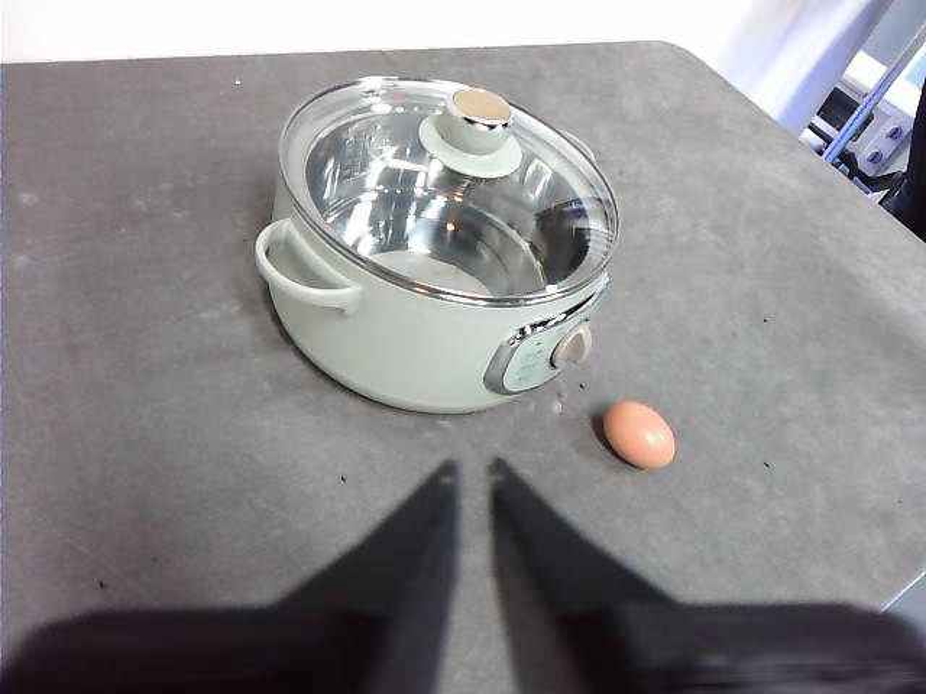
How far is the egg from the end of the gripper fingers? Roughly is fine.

approx. 373 millimeters

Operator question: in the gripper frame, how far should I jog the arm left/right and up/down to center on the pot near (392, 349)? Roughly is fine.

50 millimeters to the left; 72 millimeters down

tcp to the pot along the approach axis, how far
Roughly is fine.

approx. 267 millimeters

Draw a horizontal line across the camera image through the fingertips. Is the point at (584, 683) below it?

yes

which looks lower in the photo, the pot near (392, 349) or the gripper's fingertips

the gripper's fingertips

